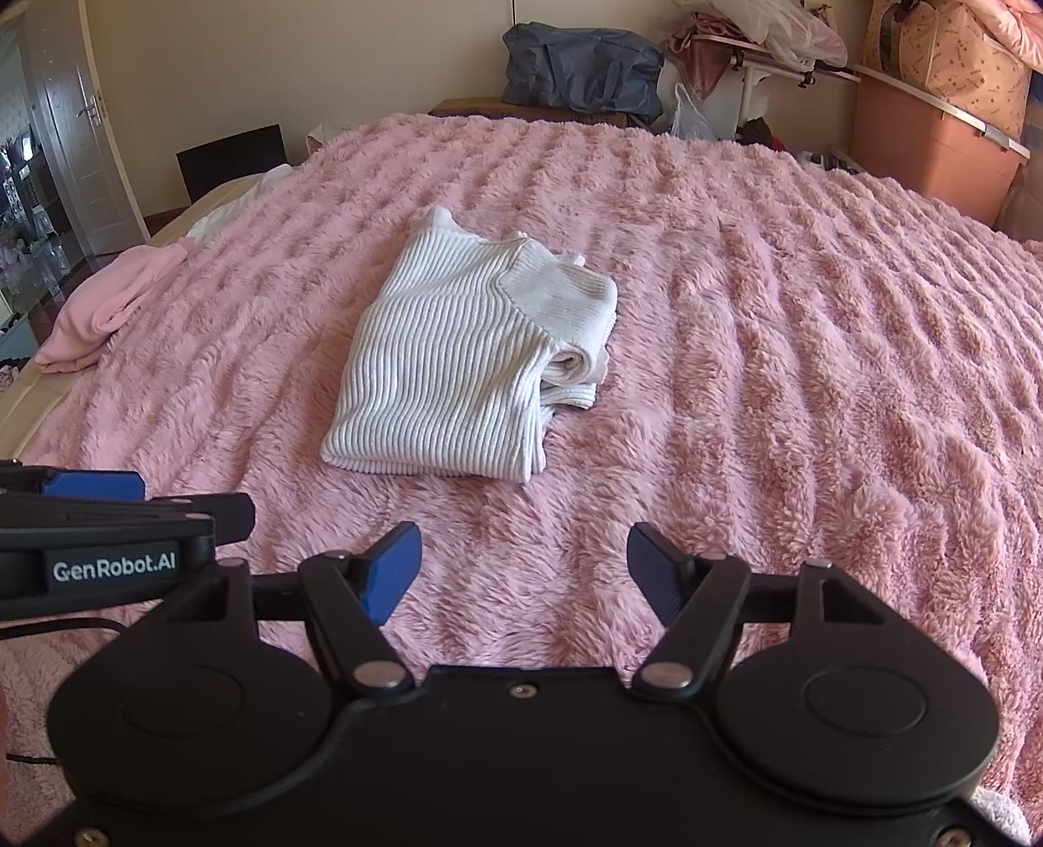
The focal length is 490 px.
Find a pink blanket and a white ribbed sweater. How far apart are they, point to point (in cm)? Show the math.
Pink blanket: at (827, 348), depth ≈ 39.1 cm
White ribbed sweater: at (476, 336), depth ≈ 35.5 cm
Difference in the image plane ≈ 32.2 cm
Depth difference = 39.1 − 35.5 = 3.6 cm
Straight-line distance = √(difference in the image plane² + depth difference²) = √(32.2² + 3.6²) = 32.4 cm
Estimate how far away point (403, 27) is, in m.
1.37
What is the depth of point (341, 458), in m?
0.33
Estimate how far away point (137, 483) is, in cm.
17.4
